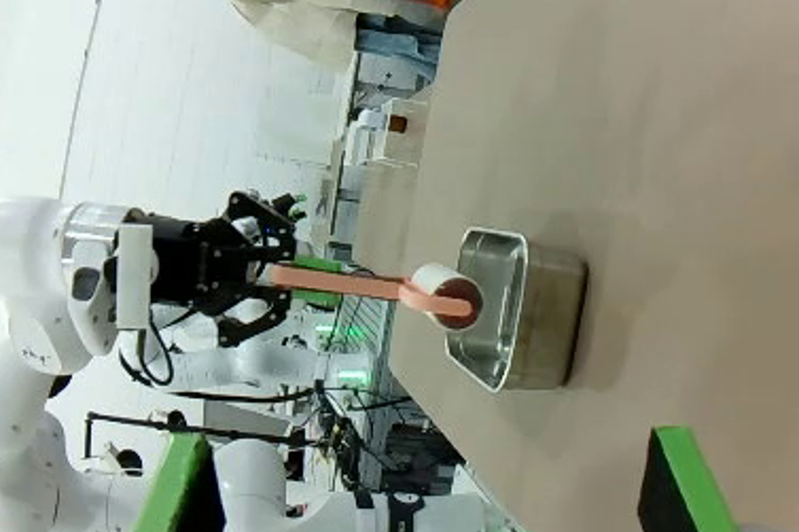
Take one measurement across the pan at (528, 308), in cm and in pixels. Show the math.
Actual size ~ 11.7 cm
Edge pixels: (504, 390), (527, 238)
Size in pixels = sqrt((527 - 504)**2 + (390 - 238)**2) = 154 px
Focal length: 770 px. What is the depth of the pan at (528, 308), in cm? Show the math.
Depth = focal length * actual size / size in pixels = 770 * 11.7 / 154 = 58.5 cm
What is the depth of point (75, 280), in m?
0.560
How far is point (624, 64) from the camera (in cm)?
58.7
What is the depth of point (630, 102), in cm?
56.7
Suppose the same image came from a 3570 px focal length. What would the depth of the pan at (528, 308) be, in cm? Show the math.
Depth = focal length * actual size / size in pixels = 3570 * 11.7 / 154 = 271.2 cm
